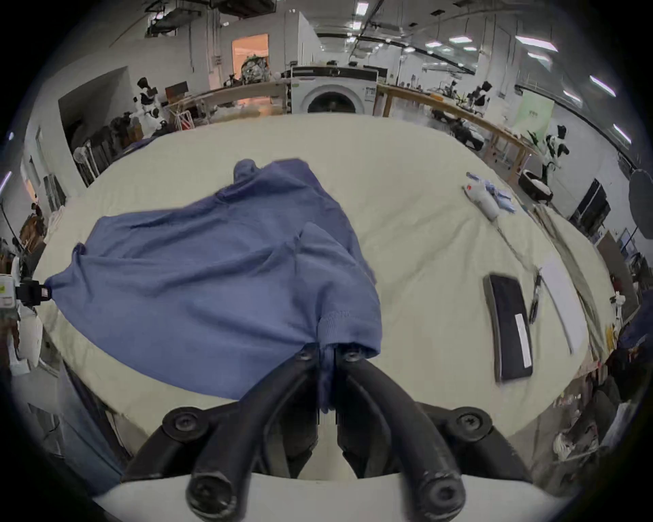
- pixel x=261, y=135 observed depth: 53.3 centimetres
- range delta pixel x=229, y=118 minus pixel x=160, y=209: 102.9 centimetres
- range to pixel x=395, y=301: 21.2 centimetres
- farther from lens, pixel x=434, y=256 or pixel x=274, y=109: pixel x=274, y=109
